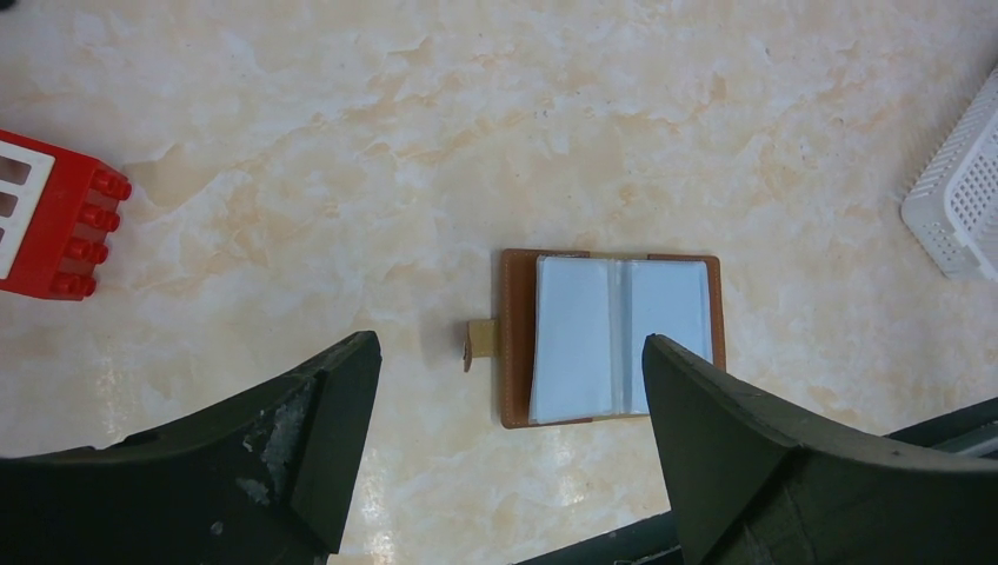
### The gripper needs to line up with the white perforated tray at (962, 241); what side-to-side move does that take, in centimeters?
right by 33.6 cm

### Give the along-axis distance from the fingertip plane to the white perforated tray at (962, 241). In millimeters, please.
around 182 mm

